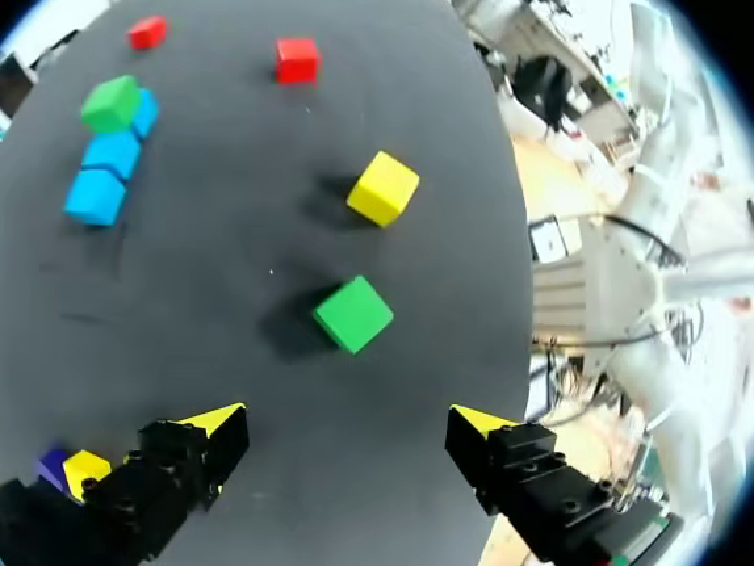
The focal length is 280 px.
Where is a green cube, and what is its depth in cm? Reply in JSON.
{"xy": [355, 314], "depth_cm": 13.9}
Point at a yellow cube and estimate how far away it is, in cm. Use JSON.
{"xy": [381, 193], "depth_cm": 14.6}
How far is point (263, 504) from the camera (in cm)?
14.8
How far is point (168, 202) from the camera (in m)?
0.144
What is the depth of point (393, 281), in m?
0.178
